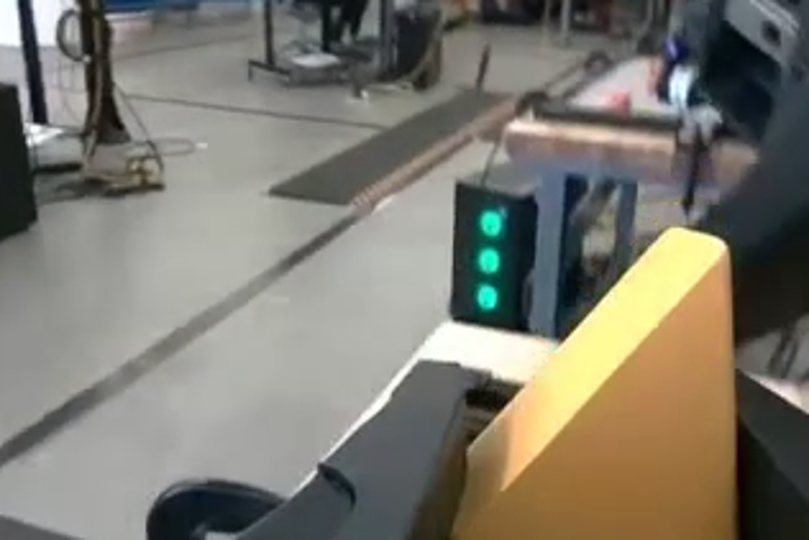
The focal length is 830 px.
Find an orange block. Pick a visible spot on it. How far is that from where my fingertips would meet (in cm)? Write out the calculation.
Where the fingertips would meet: at (576, 408), depth ≈ 11.0 cm
Orange block: at (592, 525), depth ≈ 8.3 cm
Ahead = object depth − fingertip depth = 8.3 − 11.0 = -2.7 cm
Right of the fingertips ≈ -0.1 cm
Down from the fingertips ≈ 0.7 cm
Total distance = √(ahead² + right² + down²) = √((-2.7)² + (-0.1)² + 0.7²) = 2.8 cm
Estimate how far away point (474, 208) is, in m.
2.38
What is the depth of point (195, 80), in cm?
520.2
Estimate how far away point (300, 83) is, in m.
5.33
